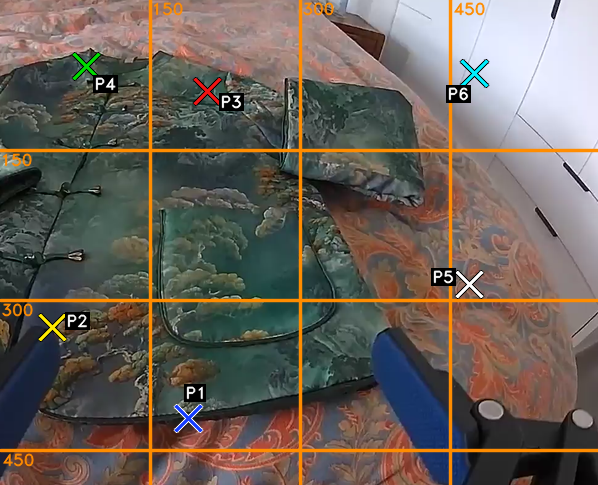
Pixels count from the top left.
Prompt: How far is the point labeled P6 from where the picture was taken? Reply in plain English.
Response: Its depth is about 1573 mm.

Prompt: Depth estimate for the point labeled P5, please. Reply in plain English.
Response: The camera is 422 mm from the point labeled P5.

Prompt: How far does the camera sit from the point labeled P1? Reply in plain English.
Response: About 219 mm from the camera.

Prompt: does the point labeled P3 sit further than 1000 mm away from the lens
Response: no

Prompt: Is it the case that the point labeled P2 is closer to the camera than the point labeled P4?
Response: yes

